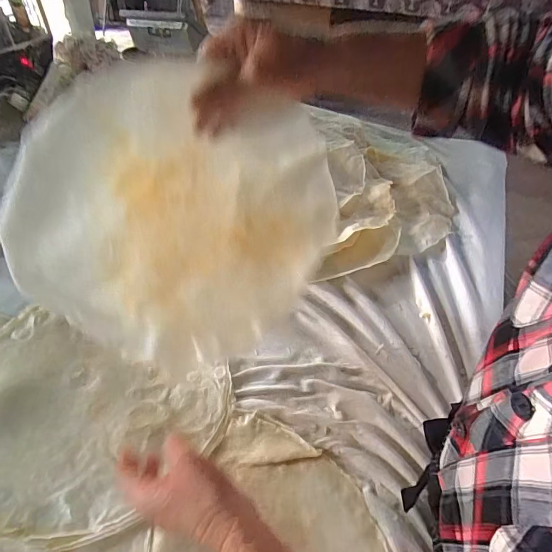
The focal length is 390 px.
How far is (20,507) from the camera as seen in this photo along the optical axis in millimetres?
395

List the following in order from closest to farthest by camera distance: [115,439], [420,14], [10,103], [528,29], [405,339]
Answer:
1. [528,29]
2. [115,439]
3. [405,339]
4. [10,103]
5. [420,14]

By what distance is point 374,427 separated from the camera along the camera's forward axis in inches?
19.16

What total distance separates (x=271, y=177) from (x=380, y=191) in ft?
1.44

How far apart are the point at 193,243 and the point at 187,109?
144mm

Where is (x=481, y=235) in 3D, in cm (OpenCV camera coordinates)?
(39.0, -7.7, 74.6)

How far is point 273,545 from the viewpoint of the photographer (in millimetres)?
276

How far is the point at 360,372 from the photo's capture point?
54.0 cm

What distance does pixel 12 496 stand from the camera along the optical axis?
401 mm

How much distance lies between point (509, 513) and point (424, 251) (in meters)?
0.54

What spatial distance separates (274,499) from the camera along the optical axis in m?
0.43

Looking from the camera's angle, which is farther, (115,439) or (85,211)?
(115,439)

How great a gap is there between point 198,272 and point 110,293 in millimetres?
98

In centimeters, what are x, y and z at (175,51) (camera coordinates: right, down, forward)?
(-30.2, -67.3, 115.1)

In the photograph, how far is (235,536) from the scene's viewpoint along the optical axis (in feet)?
0.88

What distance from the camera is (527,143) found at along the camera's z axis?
37.0 cm

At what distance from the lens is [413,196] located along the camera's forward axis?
31.92 inches

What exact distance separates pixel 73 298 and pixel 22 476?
0.22 m

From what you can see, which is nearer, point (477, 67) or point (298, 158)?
point (477, 67)

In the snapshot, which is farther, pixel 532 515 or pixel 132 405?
pixel 132 405

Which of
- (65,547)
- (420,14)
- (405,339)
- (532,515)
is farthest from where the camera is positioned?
(420,14)

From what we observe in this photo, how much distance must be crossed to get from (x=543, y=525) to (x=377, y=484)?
28.3cm

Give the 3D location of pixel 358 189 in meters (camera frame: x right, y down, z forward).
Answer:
(0.169, -0.177, 0.800)
